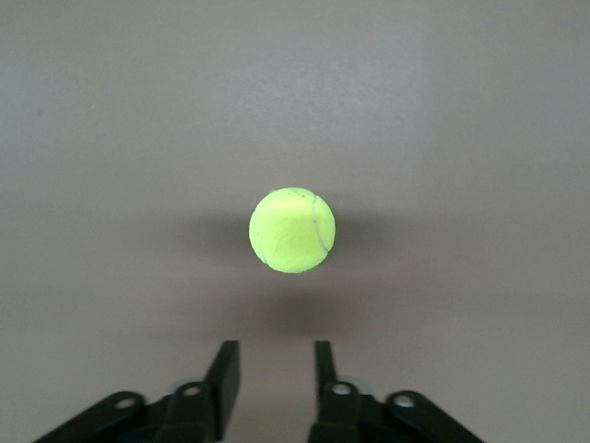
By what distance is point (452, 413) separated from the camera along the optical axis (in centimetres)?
33.2

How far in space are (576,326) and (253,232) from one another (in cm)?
29.5

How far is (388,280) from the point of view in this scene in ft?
1.017

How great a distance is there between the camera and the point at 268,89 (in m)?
0.283

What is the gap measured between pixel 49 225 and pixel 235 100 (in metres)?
0.196

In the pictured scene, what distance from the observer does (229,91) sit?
284mm

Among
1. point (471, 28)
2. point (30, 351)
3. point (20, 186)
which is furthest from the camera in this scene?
point (30, 351)

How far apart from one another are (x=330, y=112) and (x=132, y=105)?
16.1cm

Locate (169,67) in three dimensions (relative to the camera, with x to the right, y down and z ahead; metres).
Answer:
(-0.102, -0.125, 0.282)

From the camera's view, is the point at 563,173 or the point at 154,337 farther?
the point at 154,337

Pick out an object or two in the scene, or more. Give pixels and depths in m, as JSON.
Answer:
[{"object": "ball", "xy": [292, 230], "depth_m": 0.252}]

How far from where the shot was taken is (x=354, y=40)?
0.274 meters

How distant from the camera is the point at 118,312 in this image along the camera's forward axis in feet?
1.058

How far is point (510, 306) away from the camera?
1.021ft

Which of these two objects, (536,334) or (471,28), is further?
(536,334)

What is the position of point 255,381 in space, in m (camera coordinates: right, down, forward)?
(-0.039, 0.145, 0.332)

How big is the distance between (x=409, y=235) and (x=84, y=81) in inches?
11.61

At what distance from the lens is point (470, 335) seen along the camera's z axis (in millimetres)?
317
